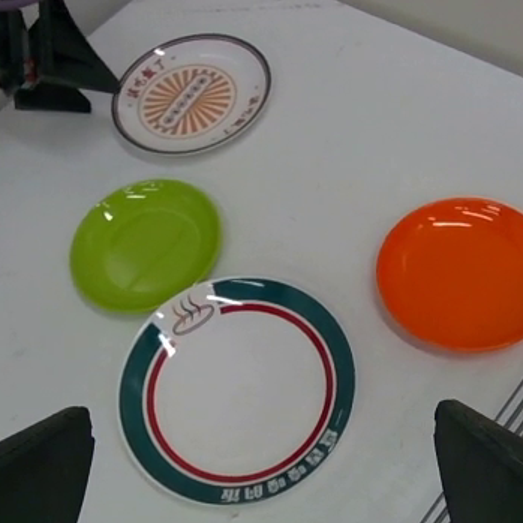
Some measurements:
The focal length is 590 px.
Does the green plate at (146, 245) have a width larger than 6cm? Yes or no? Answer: Yes
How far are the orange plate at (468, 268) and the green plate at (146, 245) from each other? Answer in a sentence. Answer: The vector from the orange plate at (468, 268) to the green plate at (146, 245) has a length of 30.2cm.
